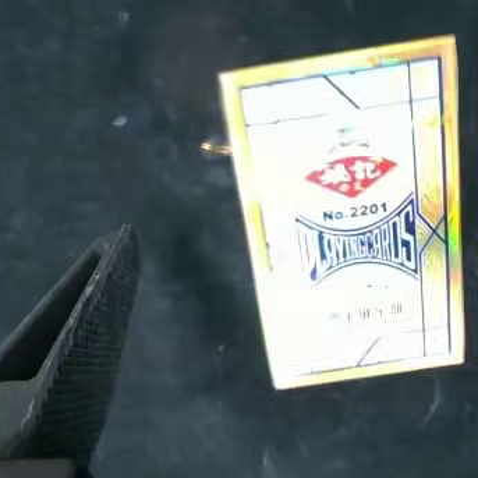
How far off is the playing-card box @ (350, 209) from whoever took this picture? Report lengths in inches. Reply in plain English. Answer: Relative to the camera, the playing-card box @ (350, 209) sits at a depth of 5.0 inches.
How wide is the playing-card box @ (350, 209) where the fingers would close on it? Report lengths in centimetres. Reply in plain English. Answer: The real-world width of the playing-card box @ (350, 209) is close to 6.0 centimetres.
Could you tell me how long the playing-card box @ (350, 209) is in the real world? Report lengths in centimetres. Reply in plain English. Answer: At full length, the playing-card box @ (350, 209) measures close to 9.6 centimetres.
